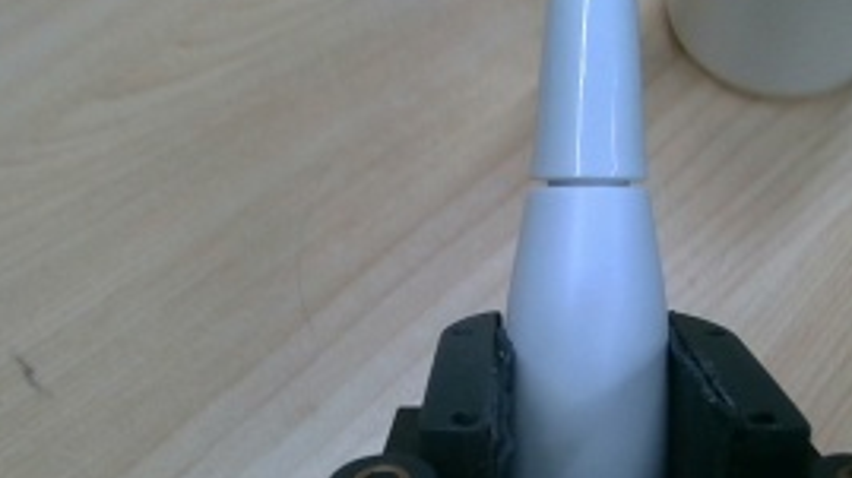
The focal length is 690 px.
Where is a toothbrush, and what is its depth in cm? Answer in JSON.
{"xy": [587, 318], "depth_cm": 9.3}
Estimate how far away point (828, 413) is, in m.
0.189
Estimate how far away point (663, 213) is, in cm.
20.6
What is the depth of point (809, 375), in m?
0.192
